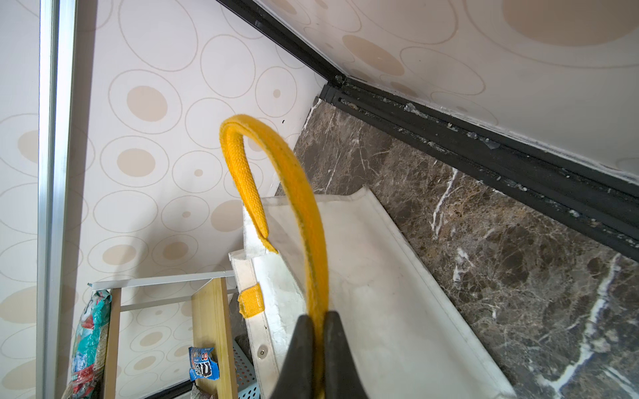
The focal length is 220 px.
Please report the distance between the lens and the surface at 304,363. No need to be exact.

7 cm.

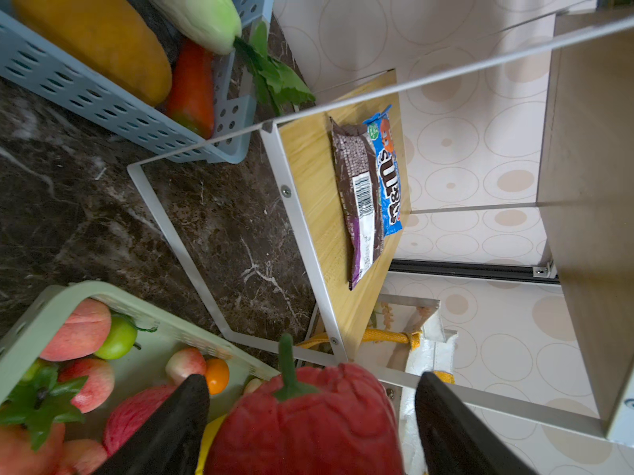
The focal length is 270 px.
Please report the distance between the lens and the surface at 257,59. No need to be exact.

21 cm.

